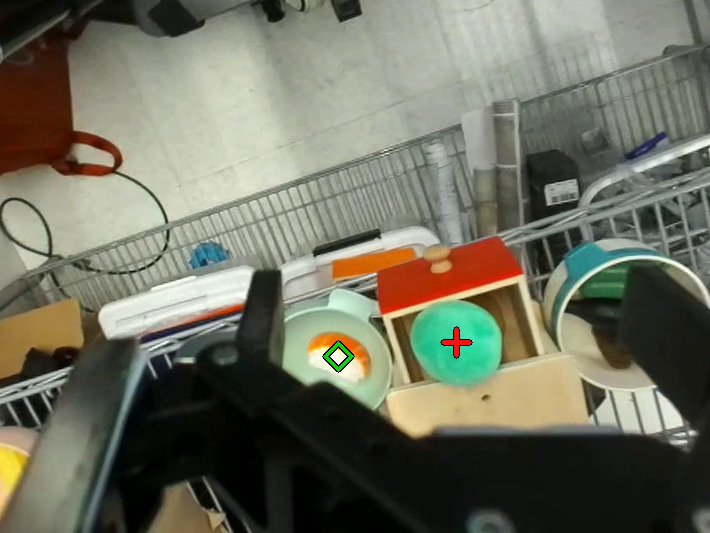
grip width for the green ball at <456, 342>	7 centimetres
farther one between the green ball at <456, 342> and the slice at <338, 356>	the slice
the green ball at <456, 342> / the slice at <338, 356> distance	16 centimetres
